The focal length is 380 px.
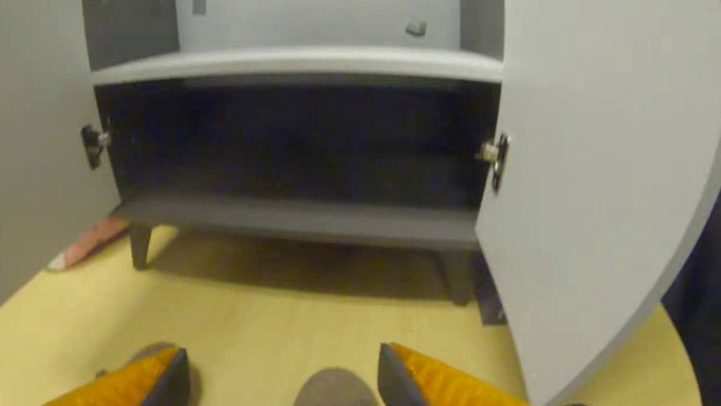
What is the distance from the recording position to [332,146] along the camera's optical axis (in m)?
0.638

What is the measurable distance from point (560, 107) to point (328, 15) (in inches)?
17.40

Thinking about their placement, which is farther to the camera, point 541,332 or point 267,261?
point 267,261

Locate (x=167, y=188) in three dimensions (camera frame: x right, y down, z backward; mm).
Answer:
(-270, -23, -473)

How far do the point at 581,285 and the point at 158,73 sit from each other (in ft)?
1.409

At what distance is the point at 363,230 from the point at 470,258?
148mm

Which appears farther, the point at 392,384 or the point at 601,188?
the point at 601,188

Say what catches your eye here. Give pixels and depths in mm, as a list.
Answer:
- yellow floor (259,319): 424 mm
- cabinet (298,216): 433 mm

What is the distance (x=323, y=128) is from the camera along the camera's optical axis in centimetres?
64.7

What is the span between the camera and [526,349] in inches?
9.71

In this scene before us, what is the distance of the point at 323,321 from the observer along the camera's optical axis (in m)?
0.430

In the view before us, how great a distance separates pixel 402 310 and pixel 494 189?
0.211m

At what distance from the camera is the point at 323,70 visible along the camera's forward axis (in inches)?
13.15

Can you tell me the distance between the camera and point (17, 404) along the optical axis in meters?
0.220

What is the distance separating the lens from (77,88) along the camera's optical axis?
1.018ft

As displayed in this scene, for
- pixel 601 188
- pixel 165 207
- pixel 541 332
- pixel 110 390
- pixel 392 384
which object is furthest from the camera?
pixel 165 207

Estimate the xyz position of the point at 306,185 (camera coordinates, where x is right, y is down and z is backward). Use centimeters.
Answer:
(-7.3, -2.8, -50.5)

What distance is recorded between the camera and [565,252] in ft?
0.725
